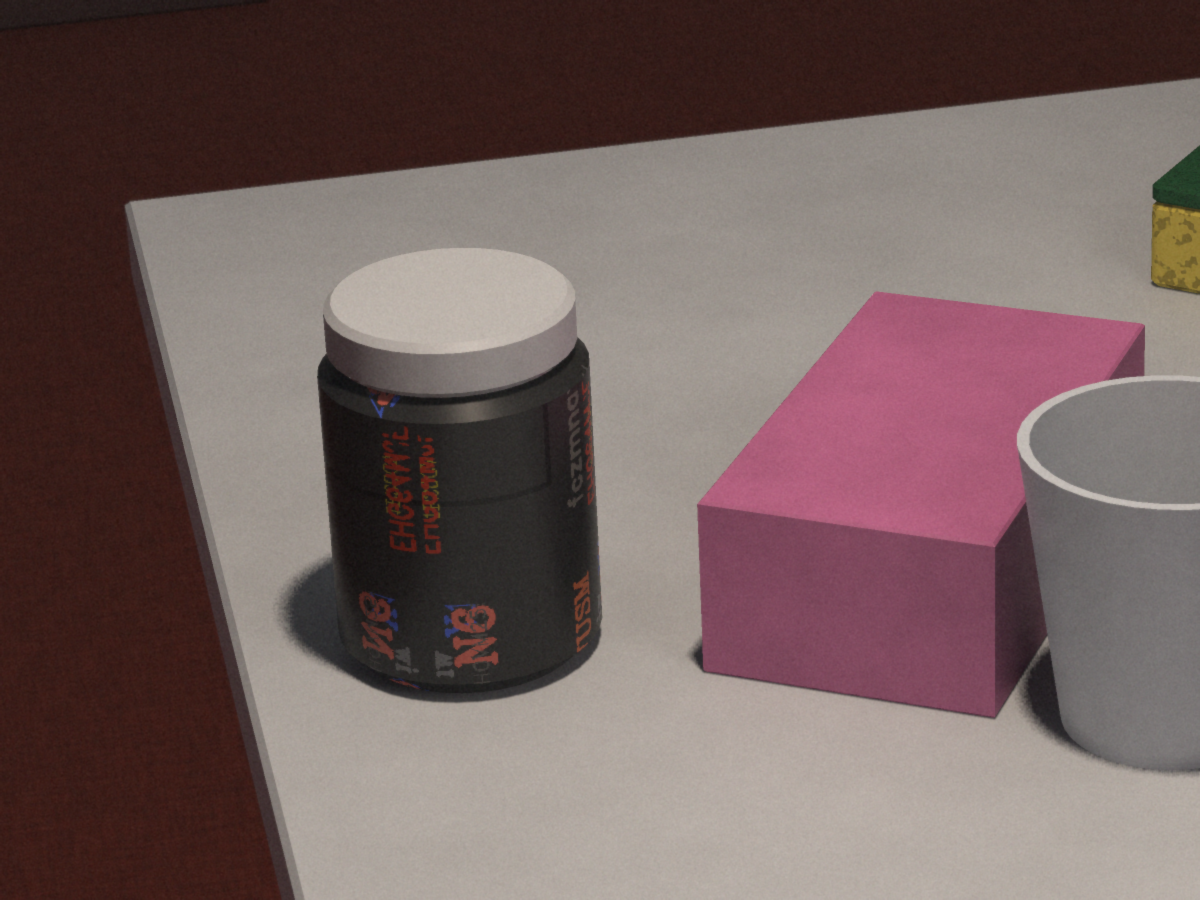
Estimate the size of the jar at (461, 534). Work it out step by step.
Actual span ≈ 11.7 cm
Edge pixels: (446, 248), (470, 692)
Span in the image = sqrt((470 - 446)^2 + (692 - 248)^2) = 445 px
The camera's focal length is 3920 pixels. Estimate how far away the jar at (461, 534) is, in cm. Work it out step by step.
Depth = focal length * actual span / span in the image = 3920 * 11.7 / 445 = 103.1 cm
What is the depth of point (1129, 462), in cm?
100.3
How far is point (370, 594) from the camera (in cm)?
101.8
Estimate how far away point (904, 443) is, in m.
1.034
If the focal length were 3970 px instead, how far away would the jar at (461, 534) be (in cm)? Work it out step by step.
Depth = focal length * actual span / span in the image = 3970 * 11.7 / 445 = 104.4 cm
